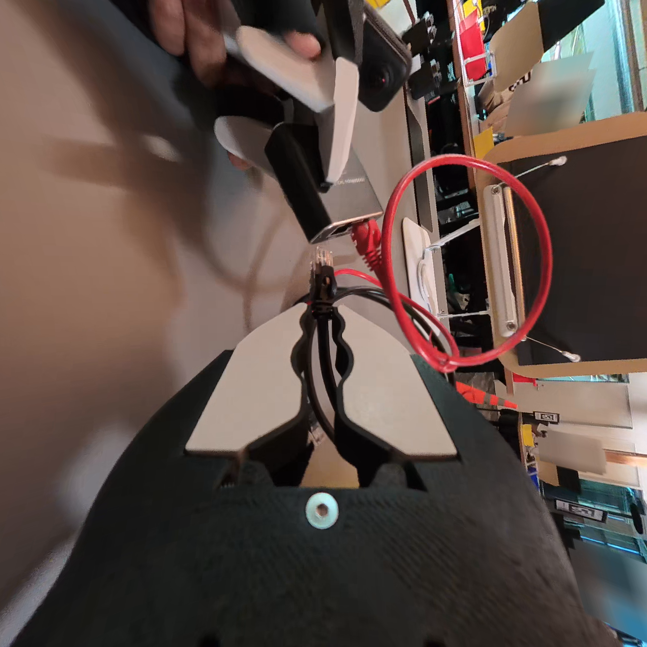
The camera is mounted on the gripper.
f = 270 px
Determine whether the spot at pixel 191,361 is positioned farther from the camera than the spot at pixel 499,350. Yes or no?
No.

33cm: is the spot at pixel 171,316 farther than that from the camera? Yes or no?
No.

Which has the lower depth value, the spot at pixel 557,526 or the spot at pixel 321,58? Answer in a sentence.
The spot at pixel 557,526 and the spot at pixel 321,58 differ in depth, and the closer of them is the spot at pixel 321,58.

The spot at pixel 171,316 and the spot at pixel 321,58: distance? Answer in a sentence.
Taking depth into account, the spot at pixel 171,316 and the spot at pixel 321,58 are 15.3cm apart.

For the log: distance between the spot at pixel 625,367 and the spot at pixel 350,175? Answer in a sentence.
Between the spot at pixel 625,367 and the spot at pixel 350,175, the distance is 45.2cm.

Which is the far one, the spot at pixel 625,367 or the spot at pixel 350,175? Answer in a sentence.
Between the spot at pixel 625,367 and the spot at pixel 350,175, the greater distance from the camera belongs to the spot at pixel 625,367.

